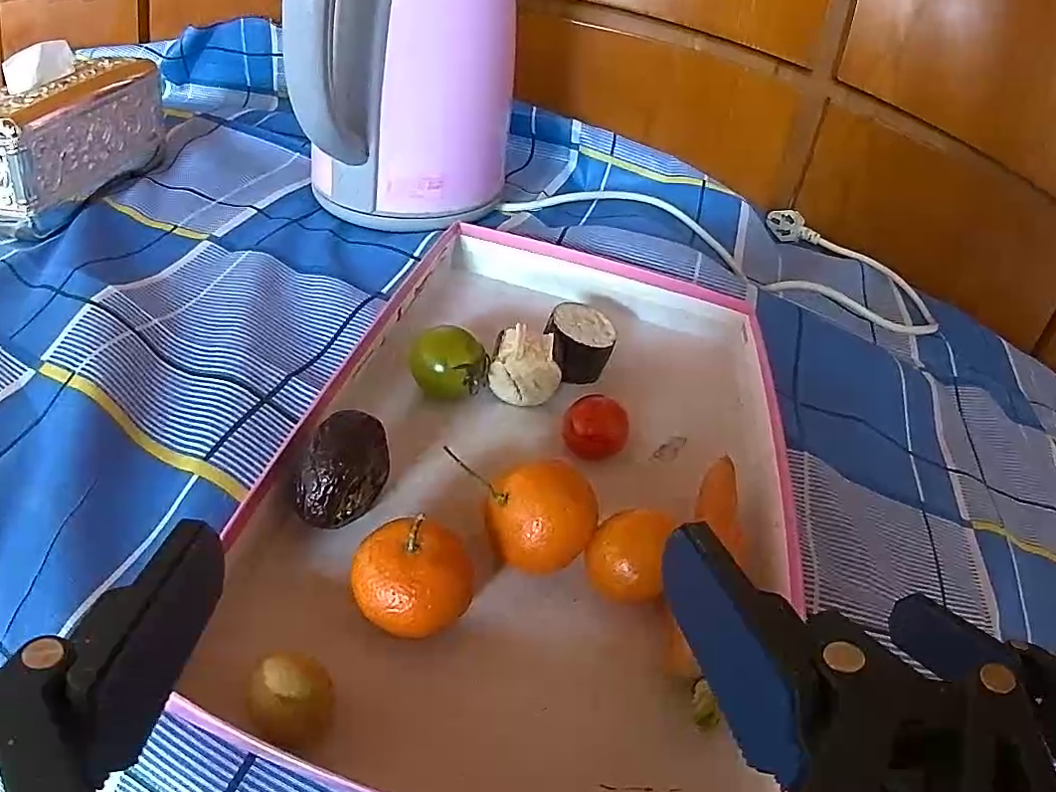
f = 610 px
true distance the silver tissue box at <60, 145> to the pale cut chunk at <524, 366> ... 0.36 m
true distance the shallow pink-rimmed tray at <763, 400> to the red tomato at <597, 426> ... 0.09 m
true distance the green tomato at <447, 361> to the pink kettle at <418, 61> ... 0.19 m
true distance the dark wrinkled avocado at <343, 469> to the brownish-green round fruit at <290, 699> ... 0.08 m
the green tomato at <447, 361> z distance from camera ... 0.26 m
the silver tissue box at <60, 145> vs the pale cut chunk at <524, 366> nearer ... the pale cut chunk
